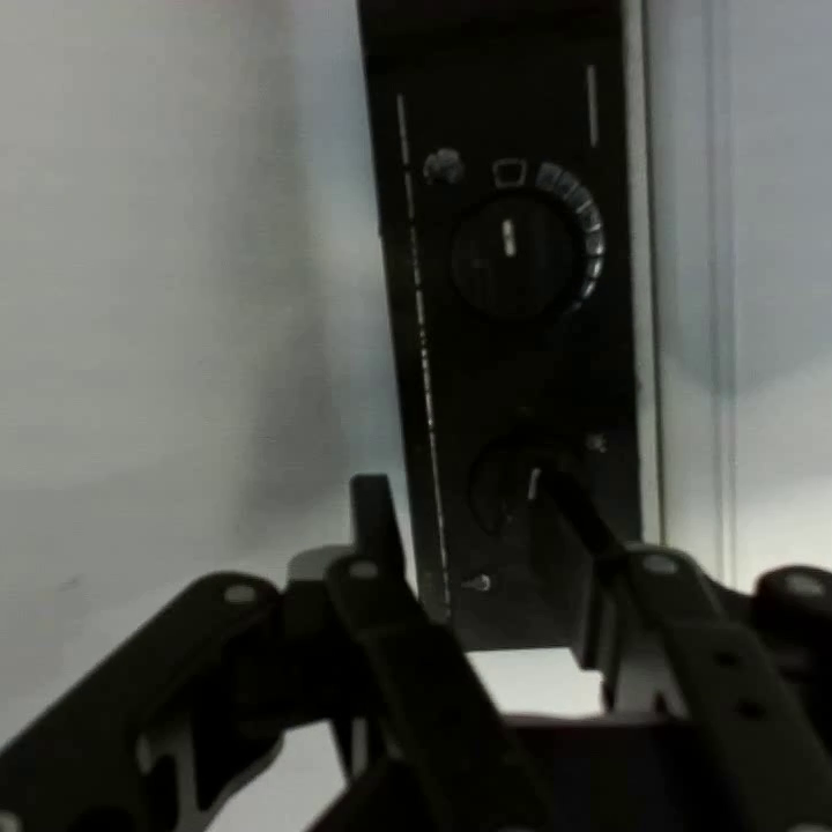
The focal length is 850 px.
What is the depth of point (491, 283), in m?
0.172
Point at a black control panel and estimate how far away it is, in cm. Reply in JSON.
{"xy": [517, 357], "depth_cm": 17.7}
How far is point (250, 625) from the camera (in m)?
0.113
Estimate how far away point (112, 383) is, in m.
0.135
